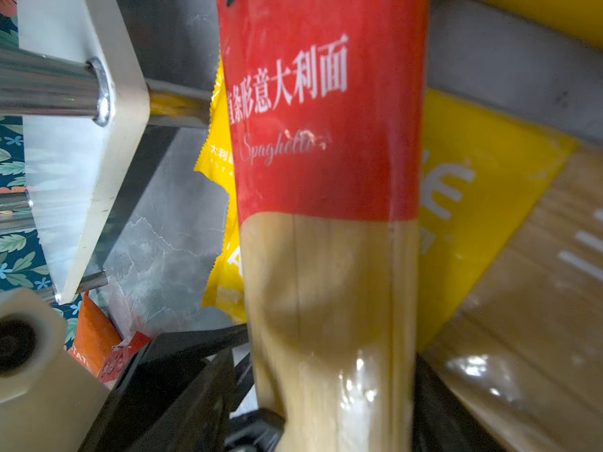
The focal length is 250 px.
<question>What's the z-distance of the surface at (x=124, y=100) from the camera?
[A] 68mm [B] 38mm [C] 223mm [D] 123mm</question>
<answer>D</answer>
<question>What's the z-distance of the surface at (x=45, y=270) from the camera?
[A] 1122mm [B] 730mm [C] 475mm [D] 1725mm</question>
<answer>B</answer>
<question>Please tell me the depth of the surface at (x=454, y=128) as seen from the camera.
[A] 303mm [B] 34mm [C] 70mm [D] 146mm</question>
<answer>C</answer>
<question>What's the depth to the surface at (x=359, y=346)?
[A] 19mm [B] 72mm [C] 10mm [D] 37mm</question>
<answer>B</answer>
<question>Which is at less depth: the surface at (x=310, y=60) or the surface at (x=271, y=420)?
[A] the surface at (x=271, y=420) [B] the surface at (x=310, y=60)</question>
<answer>B</answer>
<question>Check: the surface at (x=574, y=54) nearer than 140mm to camera?
[A] Yes [B] No</question>
<answer>A</answer>
